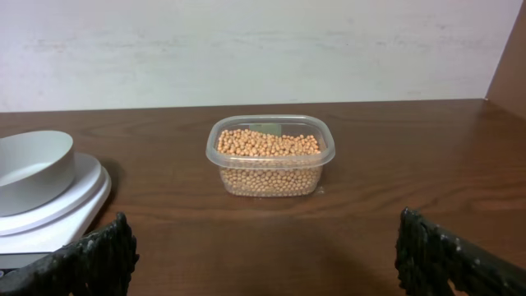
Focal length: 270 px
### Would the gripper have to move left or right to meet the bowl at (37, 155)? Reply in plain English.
Left, as far as I can tell.

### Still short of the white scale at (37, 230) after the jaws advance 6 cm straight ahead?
yes

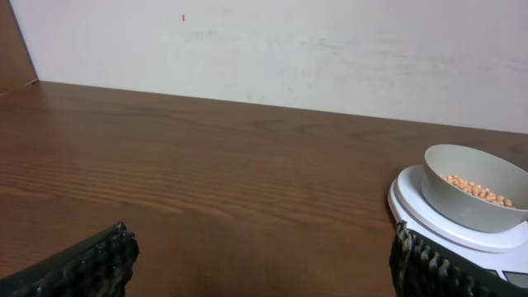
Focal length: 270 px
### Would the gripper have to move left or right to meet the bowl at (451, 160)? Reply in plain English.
Right, as far as I can tell.

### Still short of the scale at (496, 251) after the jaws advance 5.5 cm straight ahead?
yes

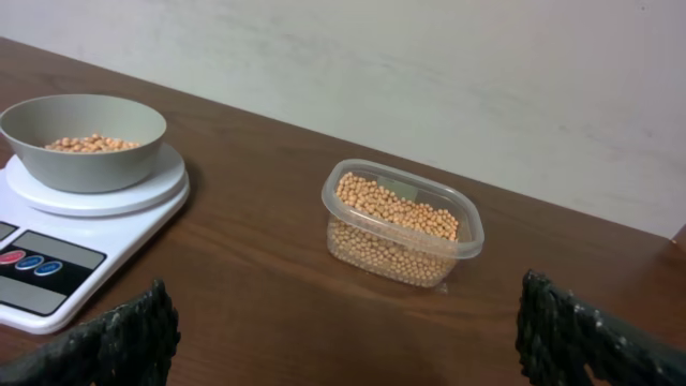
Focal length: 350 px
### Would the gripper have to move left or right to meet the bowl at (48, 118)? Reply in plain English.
Left, as far as I can tell.

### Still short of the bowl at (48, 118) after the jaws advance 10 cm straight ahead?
yes

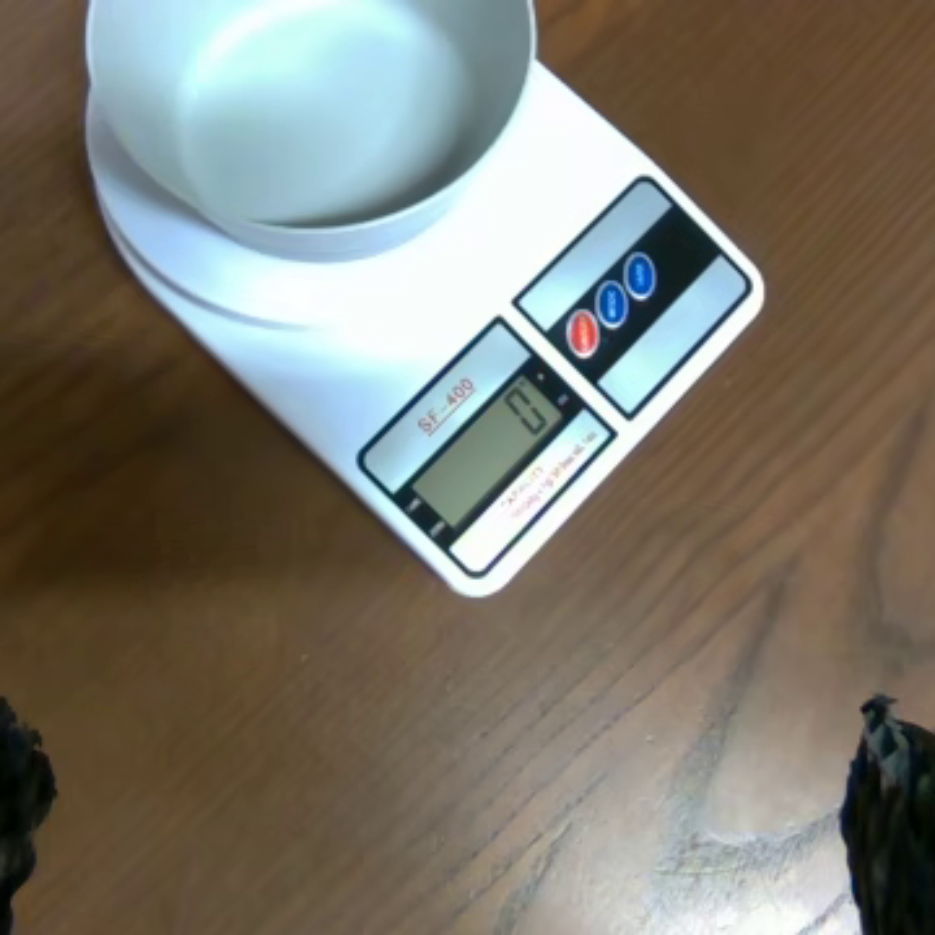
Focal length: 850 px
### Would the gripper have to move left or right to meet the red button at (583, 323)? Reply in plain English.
Right, as far as I can tell.

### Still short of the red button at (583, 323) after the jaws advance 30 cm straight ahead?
no

